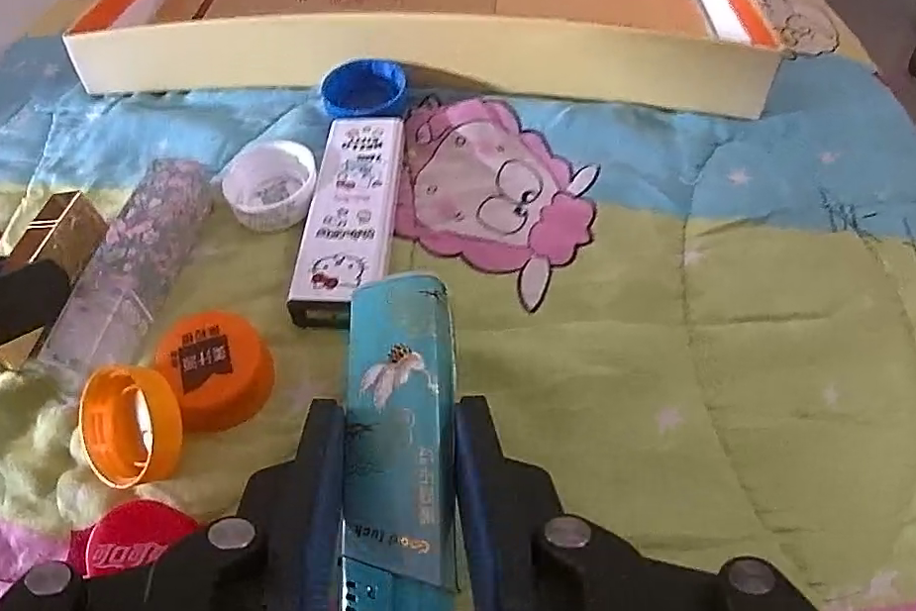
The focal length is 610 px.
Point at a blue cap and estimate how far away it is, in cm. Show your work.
Location: (360, 87)
Endpoints: (321, 91), (406, 86)
Span in the image = √((406 - 321)² + (91 - 86)²) = 85 px
Actual span ≈ 3.1 cm
Depth = focal length · actual span / span in the image = 610 · 3.1 / 85 = 22.2 cm
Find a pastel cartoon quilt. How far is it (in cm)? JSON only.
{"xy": [752, 338], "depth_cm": 14.9}
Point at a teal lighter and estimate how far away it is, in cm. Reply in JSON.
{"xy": [399, 557], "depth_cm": 10.3}
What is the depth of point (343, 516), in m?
0.109
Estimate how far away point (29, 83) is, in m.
0.270
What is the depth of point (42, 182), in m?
0.216
